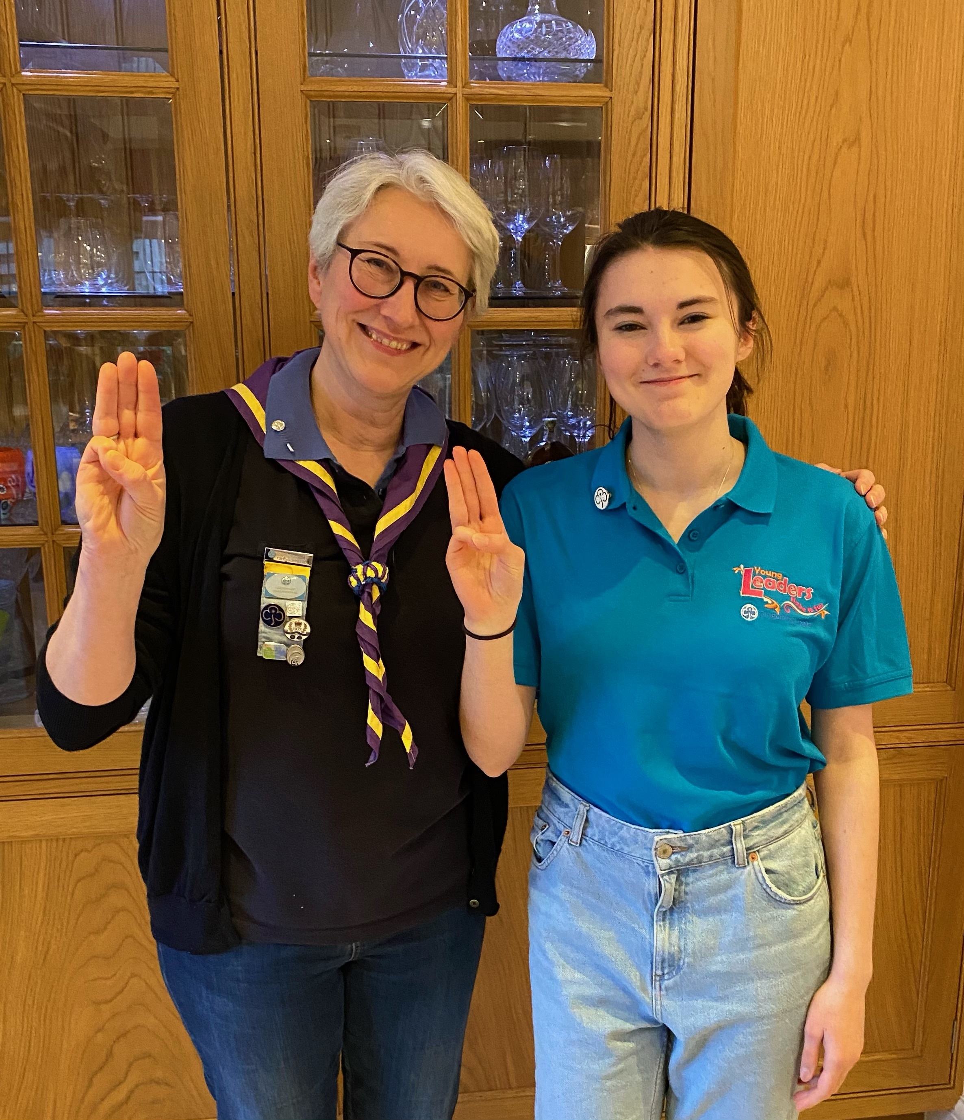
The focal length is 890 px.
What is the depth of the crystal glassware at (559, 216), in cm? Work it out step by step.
Opposite edges: (566, 159), (548, 293)
Actual size ≈ 24.8 cm
Size in the image = sqrt((566 - 548)^2 + (293 - 159)^2) = 135 px
Depth = focal length * actual size / size in the image = 890 * 24.8 / 135 = 163.5 cm
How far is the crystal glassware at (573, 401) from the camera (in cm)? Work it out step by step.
Opposite edges: (579, 359), (577, 451)
Actual size ≈ 17.4 cm
Size in the image = sqrt((579 - 577)^2 + (451 - 359)^2) = 92 px
Depth = focal length * actual size / size in the image = 890 * 17.4 / 92 = 168.3 cm
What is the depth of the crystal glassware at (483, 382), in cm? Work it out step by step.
Opposite edges: (483, 343), (482, 429)
Actual size ≈ 16.2 cm
Size in the image = sqrt((483 - 482)^2 + (429 - 343)^2) = 86 px
Depth = focal length * actual size / size in the image = 890 * 16.2 / 86 = 167.7 cm
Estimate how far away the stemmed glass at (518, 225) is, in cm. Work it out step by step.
Opposite edges: (515, 145), (515, 296)
Actual size ≈ 27.6 cm
Size in the image = 296 - 145 = 151 px
Depth = focal length * actual size / size in the image = 890 * 27.6 / 151 = 162.7 cm
